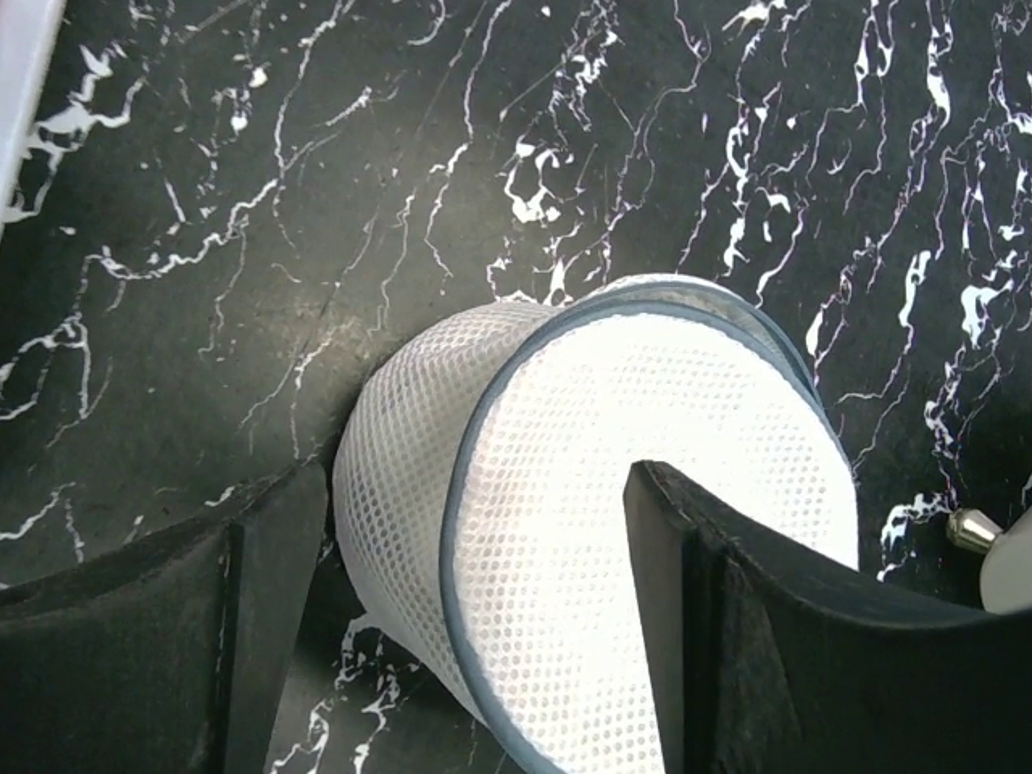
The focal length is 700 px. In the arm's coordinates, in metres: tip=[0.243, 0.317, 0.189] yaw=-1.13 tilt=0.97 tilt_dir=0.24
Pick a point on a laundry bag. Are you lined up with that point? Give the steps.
Laundry bag: pixel (570, 468)
Where the gripper would land if lowered straight down: (403, 463)
Error right in the picture ≈ 0.046 m
Error up in the picture ≈ -0.001 m
Picture right, in the arm's axes = (cos(yaw), sin(yaw)) = (cos(-1.13), sin(-1.13)) = (0.427, -0.904)
Picture up, in the arm's axes = (-sin(yaw), cos(yaw)) = (0.904, 0.427)
Move = error right · picture right + error up · picture up = 0.046 · (0.427, -0.904) + (-0.001) · (0.904, 0.427) = (0.019, -0.042) m
Goal = tip + move = (0.243, 0.317) + (0.019, -0.042) = (0.262, 0.275) m
Distance to move = √(0.019² + (-0.042)²) = 0.046 m
Lined up (within 0.02 m)? 0.046 ≥ 0.02, so no
